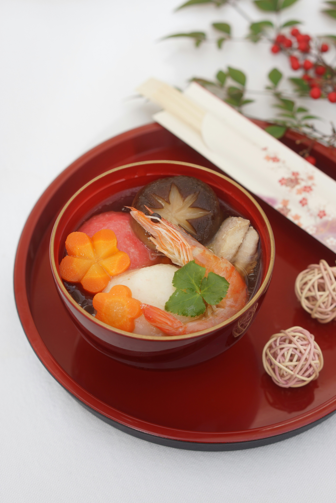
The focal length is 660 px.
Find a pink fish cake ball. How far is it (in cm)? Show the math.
Pixel: (122, 236)
Edge pixels: (95, 215), (154, 263)
Apparent size = √((154 − 95)² + (263 − 215)²) = 76 px
Physical size ≈ 4.4 cm
Depth = focal length × physical size ÷ apparent size = 660 × 4.4 ÷ 76 = 38.2 cm
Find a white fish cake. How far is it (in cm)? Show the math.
Pixel: (148, 283)
Edge pixels: (109, 283), (172, 284)
Apparent size = √((172 − 109)² + (284 − 283)²) = 63 px
Physical size ≈ 3.4 cm
Depth = focal length × physical size ÷ apparent size = 660 × 3.4 ÷ 63 = 35.6 cm
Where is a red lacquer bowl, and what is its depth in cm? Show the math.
Pixel: (160, 344)
Edge pixels: (125, 165), (192, 364)
Apparent size = √((192 − 125)² + (364 − 165)²) = 210 px
Physical size ≈ 11.0 cm
Depth = focal length × physical size ÷ apparent size = 660 × 11.0 ÷ 210 = 34.6 cm
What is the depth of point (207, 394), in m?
0.364
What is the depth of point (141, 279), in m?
0.352
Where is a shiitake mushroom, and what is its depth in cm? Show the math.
Pixel: (180, 206)
Edge pixels: (133, 200), (219, 213)
Apparent size = √((219 − 133)² + (213 − 200)²) = 87 px
Physical size ≈ 4.9 cm
Depth = focal length × physical size ÷ apparent size = 660 × 4.9 ÷ 87 = 37.2 cm
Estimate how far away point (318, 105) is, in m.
0.504
